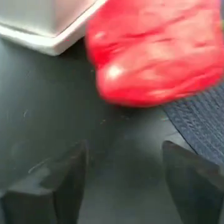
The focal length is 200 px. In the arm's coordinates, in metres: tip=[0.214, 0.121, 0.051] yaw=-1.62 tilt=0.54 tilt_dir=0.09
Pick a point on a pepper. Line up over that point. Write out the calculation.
Pepper: pixel (158, 59)
Going straight down, the gripper lands at: (125, 149)
Offset right in the image ≈ 0.016 m
Offset up in the image ≈ 0.042 m
Image right, in the arm's axes = (cos(yaw), sin(yaw)) = (cos(-1.62), sin(-1.62)) = (-0.049, -0.999)
Image up, in the arm's axes = (-sin(yaw), cos(yaw)) = (0.999, -0.049)
Move = offset right * image right + offset up * image up = 0.016 * (-0.049, -0.999) + 0.042 * (0.999, -0.049) = (0.041, -0.018) m
New position = tip + move = (0.214, 0.121) + (0.041, -0.018) = (0.255, 0.103) m
Length of the move = sqrt(0.041^2 + (-0.018)^2) = 0.045 m
Lined up before the move (within 0.02 m)? 0.045 >= 0.02, so no
